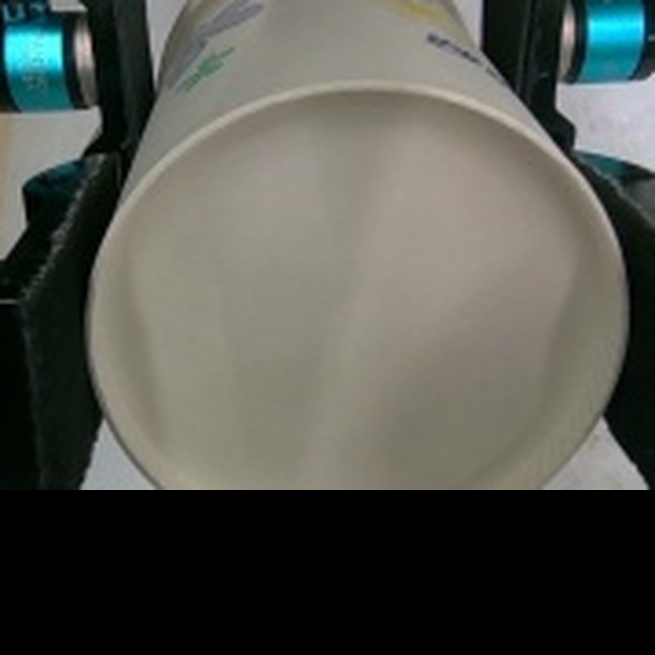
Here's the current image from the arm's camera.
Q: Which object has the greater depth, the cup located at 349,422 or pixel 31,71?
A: pixel 31,71
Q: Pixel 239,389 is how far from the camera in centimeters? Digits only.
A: 8.5
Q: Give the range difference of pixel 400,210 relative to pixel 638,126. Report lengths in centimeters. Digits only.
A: -15.9
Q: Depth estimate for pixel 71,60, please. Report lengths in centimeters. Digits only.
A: 11.5
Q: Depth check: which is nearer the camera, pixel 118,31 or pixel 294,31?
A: pixel 294,31
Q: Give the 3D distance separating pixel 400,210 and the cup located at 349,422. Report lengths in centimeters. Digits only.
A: 2.5
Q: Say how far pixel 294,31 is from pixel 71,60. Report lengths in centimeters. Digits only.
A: 4.4
